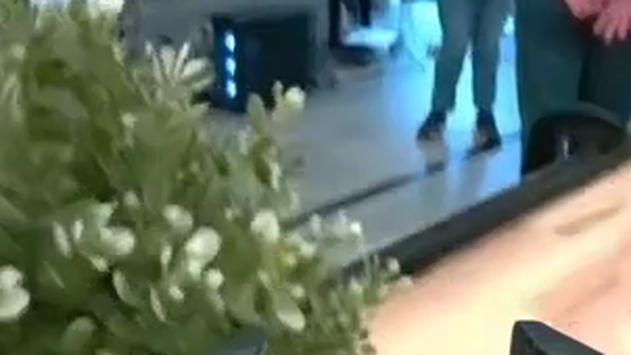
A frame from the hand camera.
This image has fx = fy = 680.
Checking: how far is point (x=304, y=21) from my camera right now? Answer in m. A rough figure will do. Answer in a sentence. The z-distance from the camera to point (x=304, y=21) is 3.27 m.
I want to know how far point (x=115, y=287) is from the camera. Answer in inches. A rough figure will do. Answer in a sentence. Point (x=115, y=287) lies at roughly 5 in from the camera.
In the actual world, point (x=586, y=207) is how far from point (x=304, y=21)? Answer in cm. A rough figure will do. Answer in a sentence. In the real scene, point (x=586, y=207) and point (x=304, y=21) are separated by 281 cm, point to point.
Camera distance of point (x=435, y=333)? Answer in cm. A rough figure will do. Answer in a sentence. Measured from the camera, point (x=435, y=333) is 41 cm away.
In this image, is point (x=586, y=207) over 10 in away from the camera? yes
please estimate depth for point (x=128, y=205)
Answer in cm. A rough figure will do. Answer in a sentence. Seen from the camera, point (x=128, y=205) lies at a depth of 14 cm.
